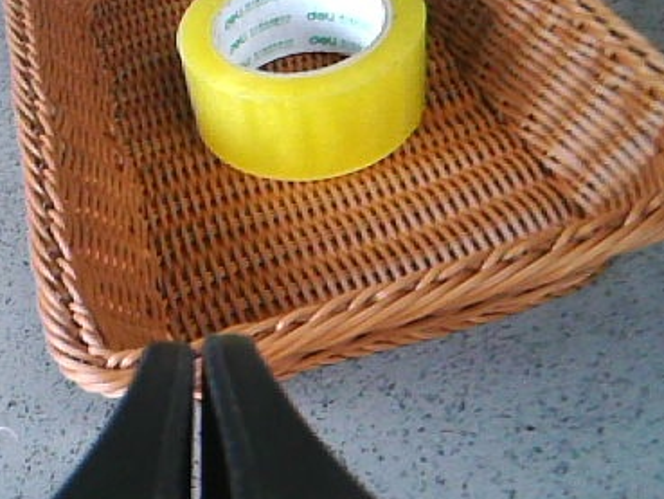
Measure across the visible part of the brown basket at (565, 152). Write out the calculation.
Physical span ≈ 23.6 cm
Edges: (25, 178), (608, 11)
Span in the image = √((608 - 25)² + (178 - 11)²) = 606 px
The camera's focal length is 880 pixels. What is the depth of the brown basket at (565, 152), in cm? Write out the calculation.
Depth = focal length · physical span / span in the image = 880 · 23.6 / 606 = 34.3 cm
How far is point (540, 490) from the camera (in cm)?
28.7
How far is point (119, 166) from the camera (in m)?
0.405
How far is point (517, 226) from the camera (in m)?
0.346
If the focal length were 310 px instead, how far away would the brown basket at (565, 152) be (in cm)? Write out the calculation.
Depth = focal length · physical span / span in the image = 310 · 23.6 / 606 = 12.1 cm
